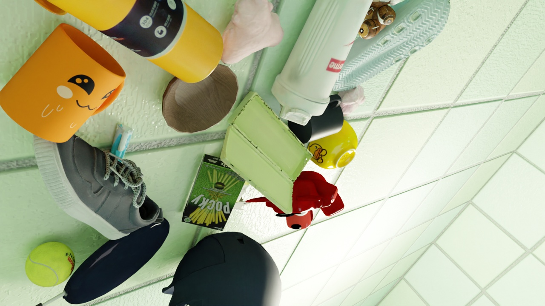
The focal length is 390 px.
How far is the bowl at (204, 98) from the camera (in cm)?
55.0
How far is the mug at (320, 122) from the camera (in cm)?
71.4
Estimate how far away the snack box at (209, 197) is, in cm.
70.6
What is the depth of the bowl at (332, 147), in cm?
85.8
